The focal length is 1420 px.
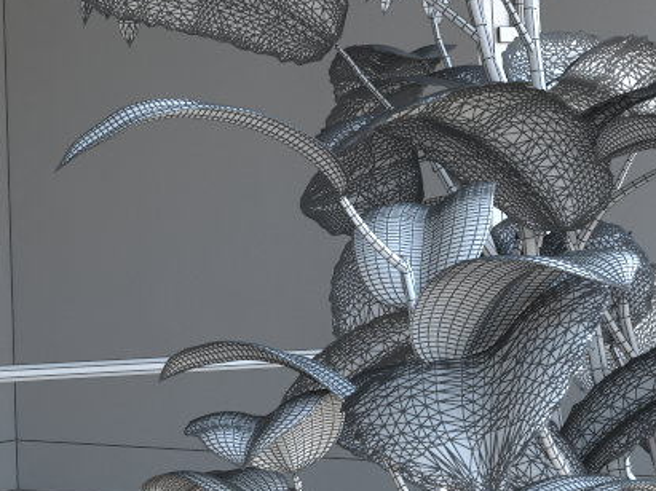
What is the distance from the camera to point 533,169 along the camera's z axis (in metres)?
1.19

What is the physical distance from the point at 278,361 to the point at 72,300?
26.5 feet

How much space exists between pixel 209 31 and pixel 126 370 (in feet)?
1.90

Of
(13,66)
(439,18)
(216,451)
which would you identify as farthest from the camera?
(13,66)

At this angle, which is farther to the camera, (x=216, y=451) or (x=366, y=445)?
(x=216, y=451)

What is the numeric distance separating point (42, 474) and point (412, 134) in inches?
320

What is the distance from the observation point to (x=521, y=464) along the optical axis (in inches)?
42.7

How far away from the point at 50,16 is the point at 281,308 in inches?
103

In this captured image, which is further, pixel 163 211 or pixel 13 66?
pixel 13 66

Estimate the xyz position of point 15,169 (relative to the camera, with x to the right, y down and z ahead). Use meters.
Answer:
(-2.03, -0.49, 9.12)

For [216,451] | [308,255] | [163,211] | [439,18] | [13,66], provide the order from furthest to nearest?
[13,66], [163,211], [308,255], [439,18], [216,451]

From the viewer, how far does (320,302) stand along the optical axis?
300 inches

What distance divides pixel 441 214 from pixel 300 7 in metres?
0.62

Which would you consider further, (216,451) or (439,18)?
(439,18)

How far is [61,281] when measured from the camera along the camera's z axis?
8.86 metres

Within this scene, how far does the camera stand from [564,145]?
1.17 metres

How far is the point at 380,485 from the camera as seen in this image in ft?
24.3

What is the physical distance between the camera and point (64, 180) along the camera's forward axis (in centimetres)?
884

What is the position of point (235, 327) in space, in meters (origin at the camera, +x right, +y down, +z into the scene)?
(-0.52, 0.46, 7.99)

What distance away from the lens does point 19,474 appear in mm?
9095

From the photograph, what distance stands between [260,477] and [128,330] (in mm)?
7550

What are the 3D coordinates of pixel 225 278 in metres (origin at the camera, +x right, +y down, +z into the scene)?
(-0.58, 0.18, 8.03)

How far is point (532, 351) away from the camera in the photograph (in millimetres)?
721
